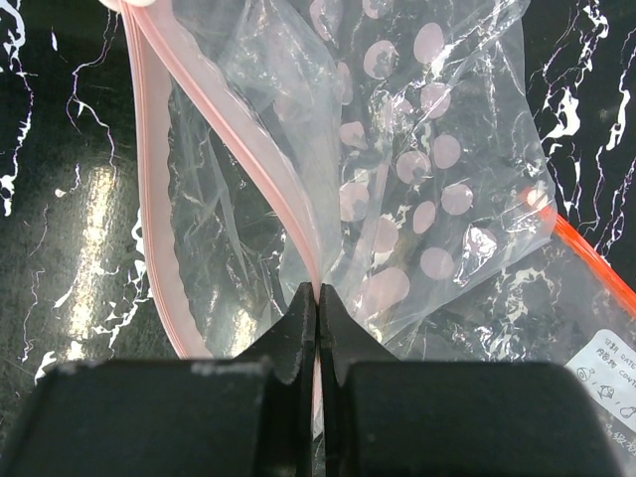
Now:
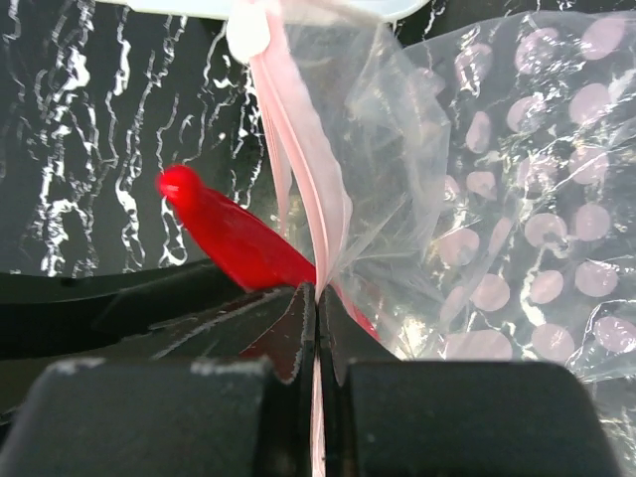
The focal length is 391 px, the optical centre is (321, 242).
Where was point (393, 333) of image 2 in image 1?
[231, 326]
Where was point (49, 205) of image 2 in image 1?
out of view
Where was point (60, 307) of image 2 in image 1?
moved
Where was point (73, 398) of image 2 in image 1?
on the gripper
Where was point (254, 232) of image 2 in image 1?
moved
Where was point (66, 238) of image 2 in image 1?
out of view
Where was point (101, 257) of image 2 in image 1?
out of view
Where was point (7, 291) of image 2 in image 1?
moved
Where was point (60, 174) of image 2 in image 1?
out of view
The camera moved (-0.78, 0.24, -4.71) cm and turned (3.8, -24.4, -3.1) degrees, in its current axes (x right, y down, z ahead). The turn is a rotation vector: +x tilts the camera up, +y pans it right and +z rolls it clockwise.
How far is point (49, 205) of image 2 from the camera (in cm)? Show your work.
Same point in image 1: out of view, so can't triangulate
Estimated depth: about 41.3 cm
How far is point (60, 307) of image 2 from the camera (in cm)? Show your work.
Same point in image 1: it moved, so can't triangulate
Estimated depth: about 13.9 cm
